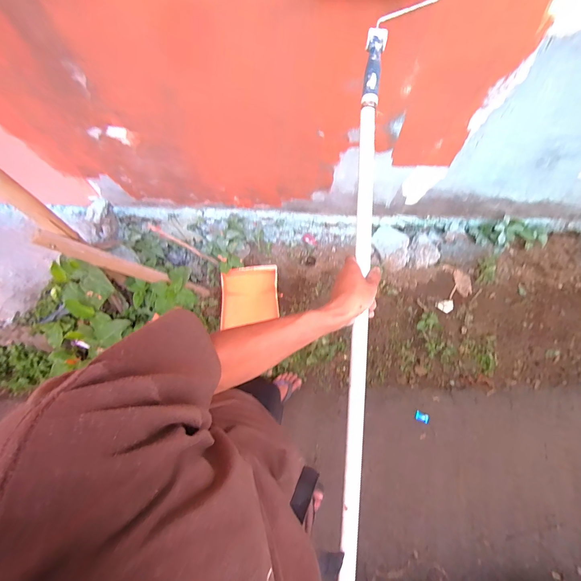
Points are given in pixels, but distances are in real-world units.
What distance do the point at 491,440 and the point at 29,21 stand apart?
2.193 m

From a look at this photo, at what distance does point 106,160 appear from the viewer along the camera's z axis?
134.2 centimetres

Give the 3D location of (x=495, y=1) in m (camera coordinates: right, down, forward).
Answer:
(0.487, -0.686, 0.751)

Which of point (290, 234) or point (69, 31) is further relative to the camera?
point (290, 234)

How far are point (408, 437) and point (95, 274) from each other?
1.515m

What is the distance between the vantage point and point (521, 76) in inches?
35.03

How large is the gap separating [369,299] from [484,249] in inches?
55.26

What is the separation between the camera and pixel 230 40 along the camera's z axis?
3.155ft

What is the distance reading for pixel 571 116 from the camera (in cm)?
100.8

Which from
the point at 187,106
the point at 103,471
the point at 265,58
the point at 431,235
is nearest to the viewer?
the point at 103,471

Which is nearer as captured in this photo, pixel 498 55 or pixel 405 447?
pixel 498 55

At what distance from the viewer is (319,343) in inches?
55.85

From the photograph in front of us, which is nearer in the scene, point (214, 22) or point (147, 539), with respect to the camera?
point (147, 539)

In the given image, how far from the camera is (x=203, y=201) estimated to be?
163.1 cm

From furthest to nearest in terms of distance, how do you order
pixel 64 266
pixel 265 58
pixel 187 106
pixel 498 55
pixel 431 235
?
pixel 431 235, pixel 64 266, pixel 187 106, pixel 265 58, pixel 498 55

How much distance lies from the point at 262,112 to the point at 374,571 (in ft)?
6.059

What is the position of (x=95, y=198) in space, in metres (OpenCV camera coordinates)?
(-1.003, -0.473, 1.620)

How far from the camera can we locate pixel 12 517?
12.6 centimetres

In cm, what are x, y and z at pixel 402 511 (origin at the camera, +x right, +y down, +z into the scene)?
(46.4, 91.2, 130.4)

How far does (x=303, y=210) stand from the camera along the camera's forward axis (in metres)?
1.617

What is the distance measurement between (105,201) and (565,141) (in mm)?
1955

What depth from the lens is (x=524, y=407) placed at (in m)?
1.419

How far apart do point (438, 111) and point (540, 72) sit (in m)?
0.259
